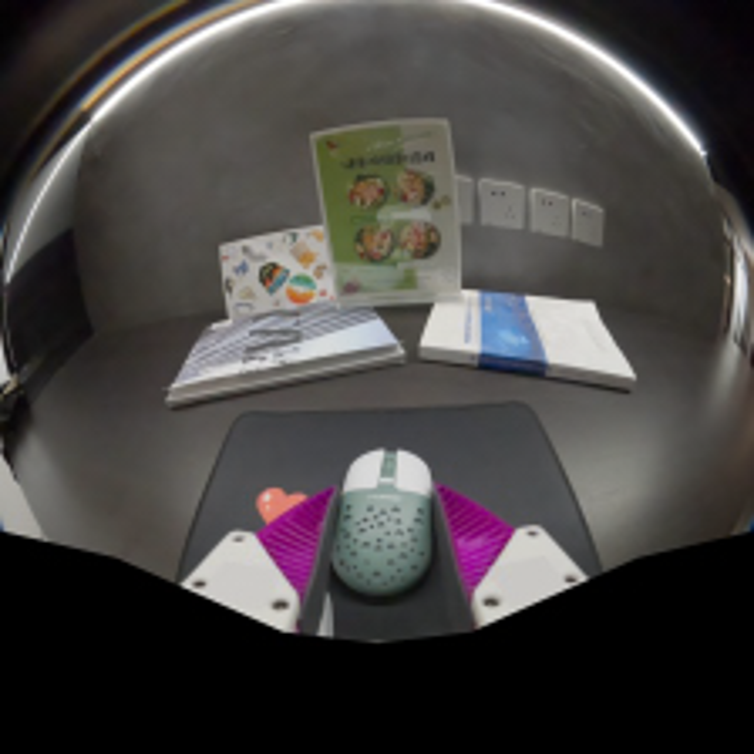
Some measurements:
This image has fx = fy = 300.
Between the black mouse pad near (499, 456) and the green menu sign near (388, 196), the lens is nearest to the black mouse pad.
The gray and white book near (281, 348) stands 2.7 centimeters high.
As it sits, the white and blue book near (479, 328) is 3.3 centimeters tall.
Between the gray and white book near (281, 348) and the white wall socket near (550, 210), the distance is 53.7 centimeters.
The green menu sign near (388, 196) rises 30.8 centimeters from the table.
